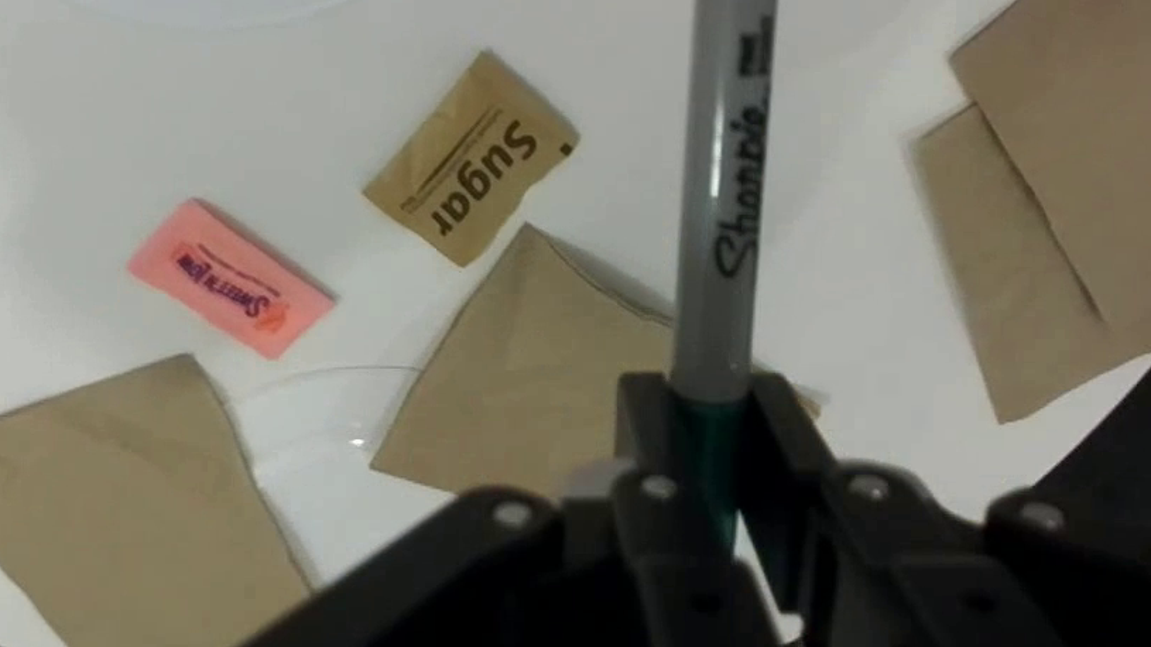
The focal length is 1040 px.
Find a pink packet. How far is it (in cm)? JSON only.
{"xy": [199, 262], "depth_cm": 35.1}
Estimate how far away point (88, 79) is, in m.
0.31
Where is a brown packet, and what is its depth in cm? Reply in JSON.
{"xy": [495, 139], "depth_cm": 34.7}
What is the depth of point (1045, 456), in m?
0.49
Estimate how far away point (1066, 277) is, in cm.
43.2
